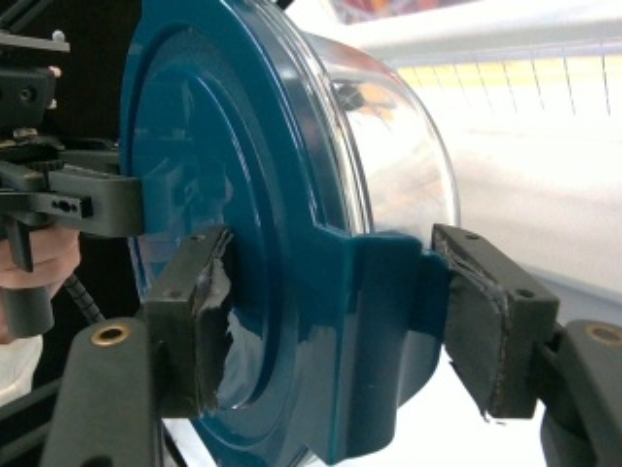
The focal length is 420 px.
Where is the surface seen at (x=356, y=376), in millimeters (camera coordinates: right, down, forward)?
(8, 25, 75)

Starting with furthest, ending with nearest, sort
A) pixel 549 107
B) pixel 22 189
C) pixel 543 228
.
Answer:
pixel 549 107
pixel 543 228
pixel 22 189

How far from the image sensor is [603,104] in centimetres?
35.9

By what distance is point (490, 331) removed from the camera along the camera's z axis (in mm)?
74

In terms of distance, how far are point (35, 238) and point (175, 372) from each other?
214 mm

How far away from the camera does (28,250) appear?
0.674 ft

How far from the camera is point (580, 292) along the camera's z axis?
294 millimetres

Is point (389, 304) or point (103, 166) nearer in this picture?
point (389, 304)

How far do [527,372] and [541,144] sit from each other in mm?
354

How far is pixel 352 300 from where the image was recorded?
71 millimetres

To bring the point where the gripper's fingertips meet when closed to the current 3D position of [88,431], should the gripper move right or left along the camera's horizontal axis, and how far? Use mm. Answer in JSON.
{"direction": "left", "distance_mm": 29}

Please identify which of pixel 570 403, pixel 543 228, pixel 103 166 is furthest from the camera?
pixel 543 228

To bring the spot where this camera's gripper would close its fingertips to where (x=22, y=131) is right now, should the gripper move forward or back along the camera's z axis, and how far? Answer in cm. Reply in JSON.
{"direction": "forward", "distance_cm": 12.1}

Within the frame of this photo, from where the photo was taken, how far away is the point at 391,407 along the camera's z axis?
0.080 meters

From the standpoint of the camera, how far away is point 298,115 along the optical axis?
0.077 m

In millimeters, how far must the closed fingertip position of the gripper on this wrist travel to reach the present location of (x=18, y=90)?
219

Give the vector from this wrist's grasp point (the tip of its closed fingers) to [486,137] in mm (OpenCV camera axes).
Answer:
(164, -99, 298)

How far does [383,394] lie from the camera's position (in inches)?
3.10

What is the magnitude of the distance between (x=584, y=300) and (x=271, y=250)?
0.284 metres

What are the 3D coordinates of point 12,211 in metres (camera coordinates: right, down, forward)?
(-0.132, -0.010, 0.181)

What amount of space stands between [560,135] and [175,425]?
44.5 cm

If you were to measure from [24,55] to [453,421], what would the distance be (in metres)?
0.349

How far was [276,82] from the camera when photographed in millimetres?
79

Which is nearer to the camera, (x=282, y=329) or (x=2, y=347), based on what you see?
(x=282, y=329)

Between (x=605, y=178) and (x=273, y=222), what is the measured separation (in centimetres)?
32.9

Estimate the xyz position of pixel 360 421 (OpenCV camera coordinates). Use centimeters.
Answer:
(0.9, 3.4, 7.8)

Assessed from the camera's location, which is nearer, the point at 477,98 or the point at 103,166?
the point at 103,166
